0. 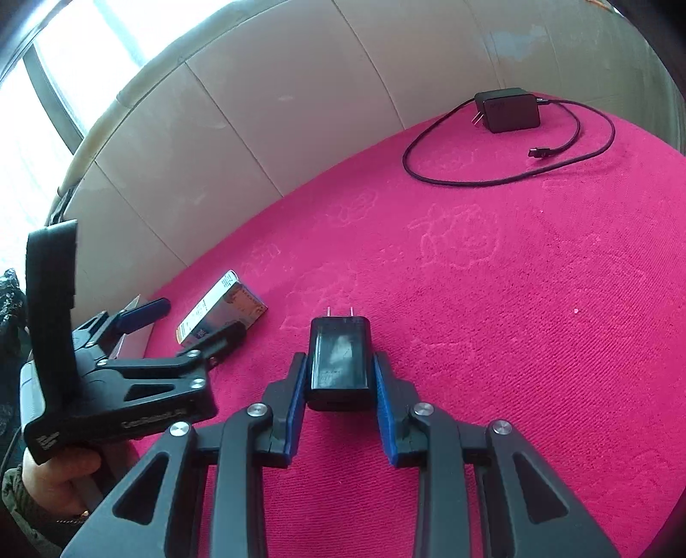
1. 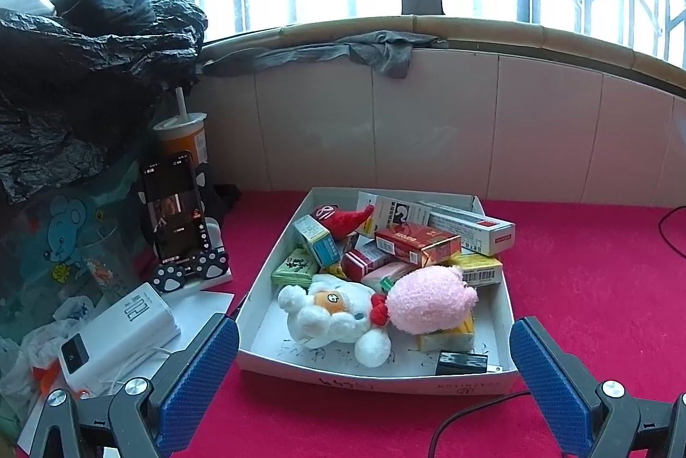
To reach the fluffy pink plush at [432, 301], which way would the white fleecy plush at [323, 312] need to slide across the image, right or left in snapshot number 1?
right
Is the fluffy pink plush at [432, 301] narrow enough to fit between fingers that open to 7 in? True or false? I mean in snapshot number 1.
true
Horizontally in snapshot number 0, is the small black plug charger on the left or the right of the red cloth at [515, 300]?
left
